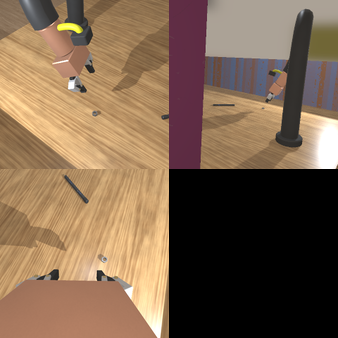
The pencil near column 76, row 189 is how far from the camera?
approximately 25.2 cm
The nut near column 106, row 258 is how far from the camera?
approximately 19.7 cm
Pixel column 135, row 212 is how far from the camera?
approximately 23.1 cm
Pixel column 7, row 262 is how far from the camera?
approximately 21.4 cm
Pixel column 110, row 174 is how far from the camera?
approximately 27.5 cm
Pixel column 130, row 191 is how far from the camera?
approximately 25.1 cm
